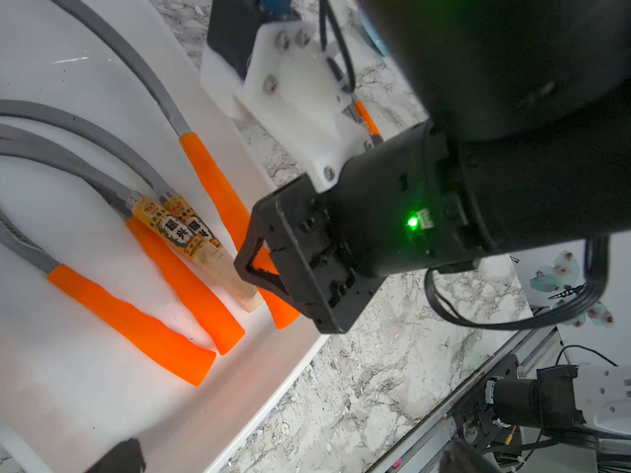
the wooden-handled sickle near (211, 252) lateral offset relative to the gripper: 7 cm left
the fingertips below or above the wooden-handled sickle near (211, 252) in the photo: below
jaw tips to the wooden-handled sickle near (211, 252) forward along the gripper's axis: 19 cm
